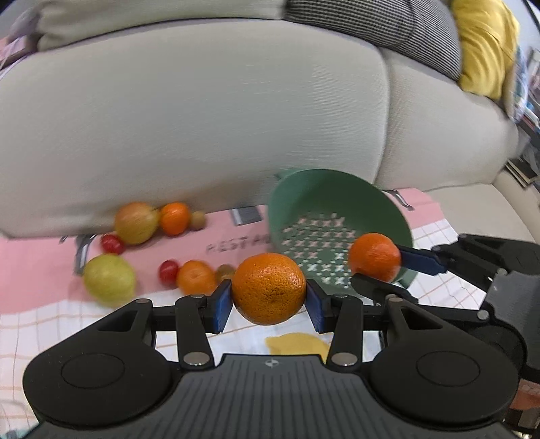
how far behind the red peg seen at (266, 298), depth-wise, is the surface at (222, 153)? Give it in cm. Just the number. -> No red peg visible
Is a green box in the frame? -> No
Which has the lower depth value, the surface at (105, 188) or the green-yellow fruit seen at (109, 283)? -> green-yellow fruit seen at (109, 283)
